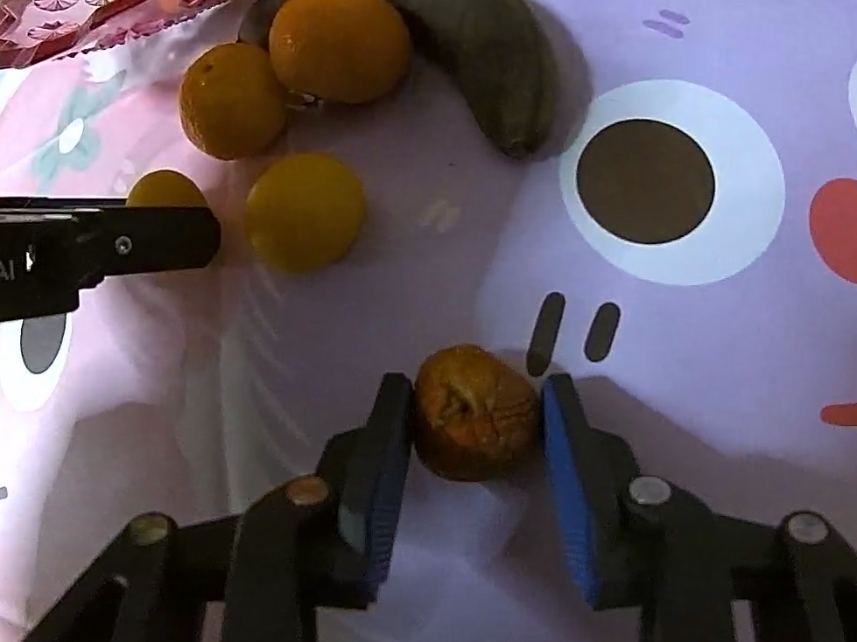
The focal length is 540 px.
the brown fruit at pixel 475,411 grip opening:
2.7 centimetres.
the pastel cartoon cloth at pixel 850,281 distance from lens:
12.4 centimetres.
